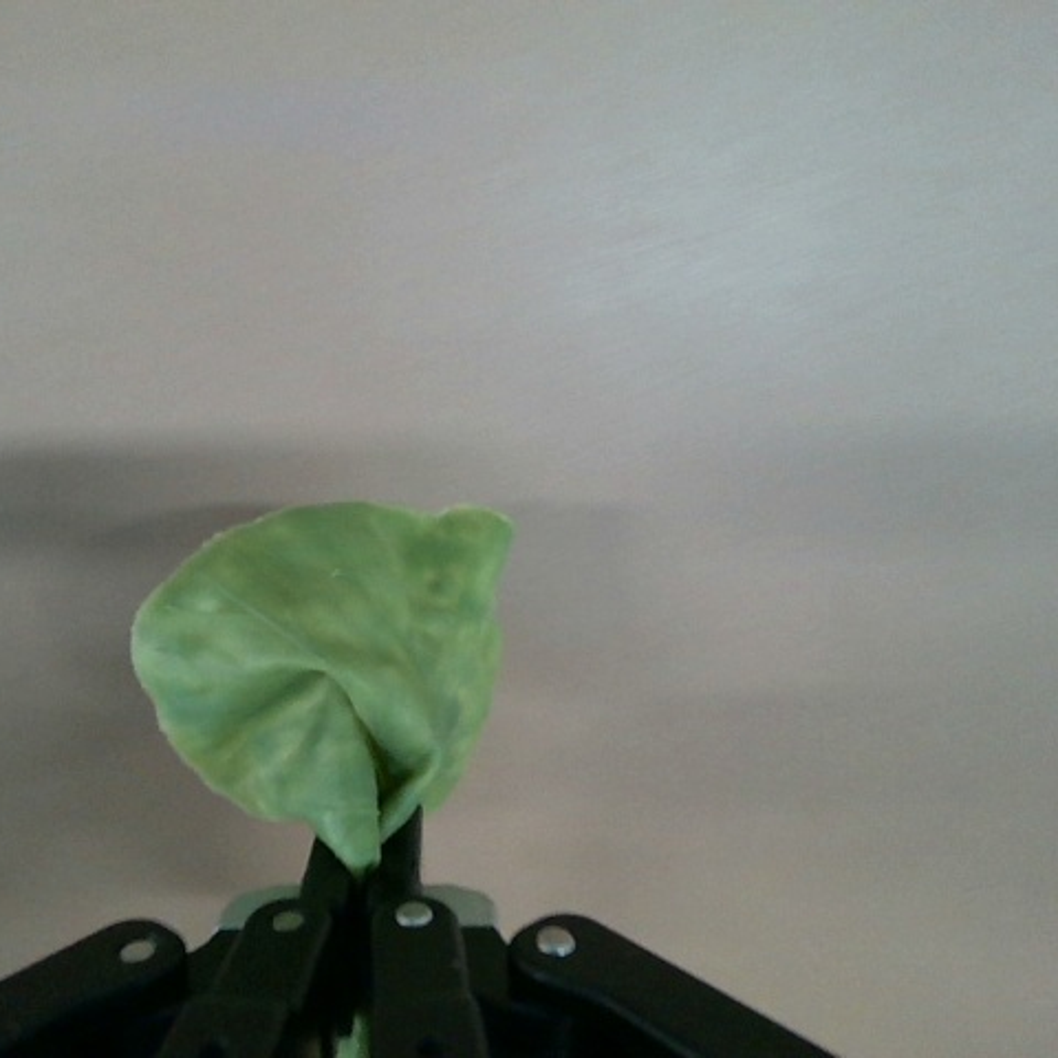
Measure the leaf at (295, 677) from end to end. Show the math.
True size ≈ 6.4 cm
Edges: (134, 663), (490, 696)
Size in the image = √((490 - 134)² + (696 - 663)²) = 358 px
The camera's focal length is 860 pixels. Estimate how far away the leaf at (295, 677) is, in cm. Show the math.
Distance from the camera = focal length × true size / size in the image = 860 × 6.4 / 358 = 15.4 cm
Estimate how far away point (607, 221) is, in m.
0.220
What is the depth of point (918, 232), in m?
0.222
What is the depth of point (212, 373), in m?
0.225
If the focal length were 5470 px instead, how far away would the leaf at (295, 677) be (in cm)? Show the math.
Distance from the camera = focal length × true size / size in the image = 5470 × 6.4 / 358 = 97.8 cm
